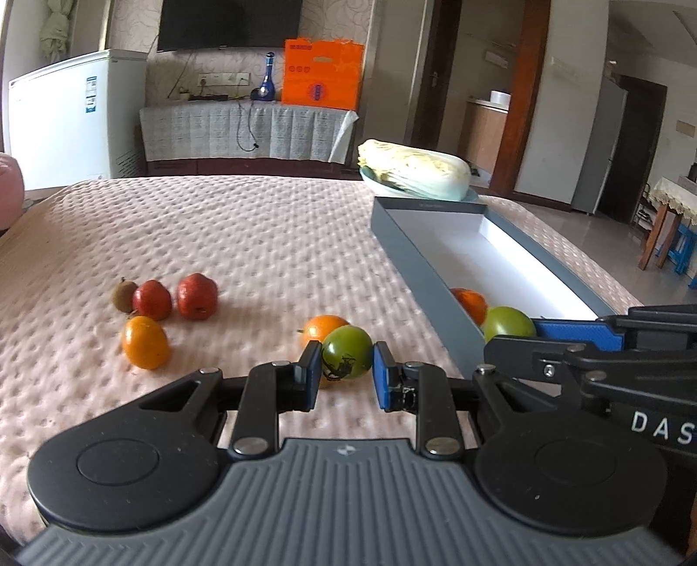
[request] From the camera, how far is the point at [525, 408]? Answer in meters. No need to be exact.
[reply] Approximately 0.08 m.
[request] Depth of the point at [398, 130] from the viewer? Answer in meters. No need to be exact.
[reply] Approximately 2.09 m.
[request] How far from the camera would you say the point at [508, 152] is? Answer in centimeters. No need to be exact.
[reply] Approximately 241 cm.
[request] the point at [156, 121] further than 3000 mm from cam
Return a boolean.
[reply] False
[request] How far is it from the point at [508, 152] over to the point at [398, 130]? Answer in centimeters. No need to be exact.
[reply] Approximately 108 cm.
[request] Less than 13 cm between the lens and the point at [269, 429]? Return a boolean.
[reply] True
